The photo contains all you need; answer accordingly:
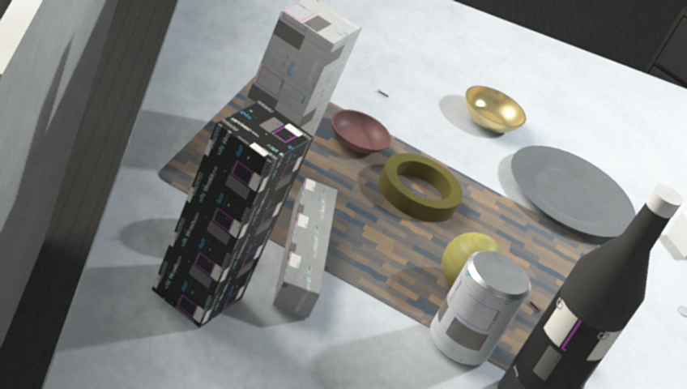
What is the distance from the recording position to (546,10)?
13.882 feet

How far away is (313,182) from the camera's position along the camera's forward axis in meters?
1.449

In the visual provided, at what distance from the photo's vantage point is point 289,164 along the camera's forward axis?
3.843ft

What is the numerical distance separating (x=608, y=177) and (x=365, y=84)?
1.218ft

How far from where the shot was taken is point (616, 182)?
176.6 centimetres

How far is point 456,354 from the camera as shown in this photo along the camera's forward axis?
1.343m

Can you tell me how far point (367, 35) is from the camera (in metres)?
1.866

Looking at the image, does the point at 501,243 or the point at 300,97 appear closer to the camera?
the point at 300,97

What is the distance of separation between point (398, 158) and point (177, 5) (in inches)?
15.67

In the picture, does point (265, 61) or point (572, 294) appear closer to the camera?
point (572, 294)

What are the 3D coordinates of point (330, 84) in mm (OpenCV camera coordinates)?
(-16, -129, 1451)

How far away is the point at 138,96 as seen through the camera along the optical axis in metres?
2.940

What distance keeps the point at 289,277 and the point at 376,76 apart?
0.553 meters

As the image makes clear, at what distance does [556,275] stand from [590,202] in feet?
0.662

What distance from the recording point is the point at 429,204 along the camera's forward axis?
60.15 inches

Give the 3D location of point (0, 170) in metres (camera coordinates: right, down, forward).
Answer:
(-0.307, -0.021, 1.108)

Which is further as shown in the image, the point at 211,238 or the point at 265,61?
the point at 265,61
